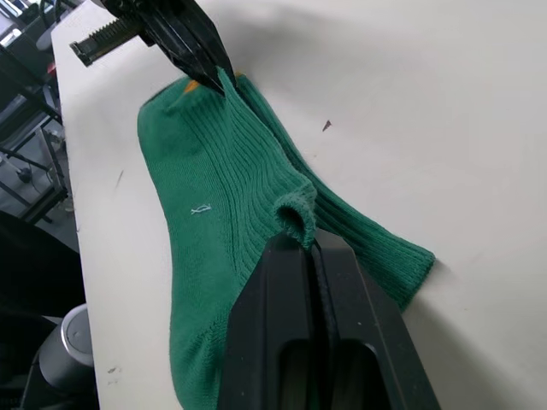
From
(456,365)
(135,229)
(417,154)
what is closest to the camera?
(456,365)

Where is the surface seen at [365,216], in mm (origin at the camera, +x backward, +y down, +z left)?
(-131, 5, -36)

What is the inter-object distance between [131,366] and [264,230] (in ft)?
0.301

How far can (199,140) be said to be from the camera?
0.628ft

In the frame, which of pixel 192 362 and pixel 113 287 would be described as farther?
pixel 113 287

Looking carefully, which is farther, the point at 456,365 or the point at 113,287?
the point at 113,287

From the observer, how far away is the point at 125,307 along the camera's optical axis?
0.557ft

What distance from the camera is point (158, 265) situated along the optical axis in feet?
0.571

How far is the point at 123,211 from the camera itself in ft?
0.692

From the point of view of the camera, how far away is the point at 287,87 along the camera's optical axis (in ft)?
0.638

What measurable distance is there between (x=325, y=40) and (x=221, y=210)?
124mm

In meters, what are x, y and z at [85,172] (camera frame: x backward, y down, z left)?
(-0.259, -0.023, 0.148)

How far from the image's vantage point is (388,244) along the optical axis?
4.55 inches

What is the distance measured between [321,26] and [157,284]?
0.182 metres

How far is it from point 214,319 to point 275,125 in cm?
10.3

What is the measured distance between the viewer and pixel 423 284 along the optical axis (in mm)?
110

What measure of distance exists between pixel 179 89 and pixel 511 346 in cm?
21.7

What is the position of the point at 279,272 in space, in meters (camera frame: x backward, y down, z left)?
(-0.069, 0.014, -0.001)

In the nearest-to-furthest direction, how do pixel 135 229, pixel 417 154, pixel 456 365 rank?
1. pixel 456 365
2. pixel 417 154
3. pixel 135 229

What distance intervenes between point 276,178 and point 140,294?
0.096 meters

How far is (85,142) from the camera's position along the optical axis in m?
0.285

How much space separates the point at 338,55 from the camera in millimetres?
187
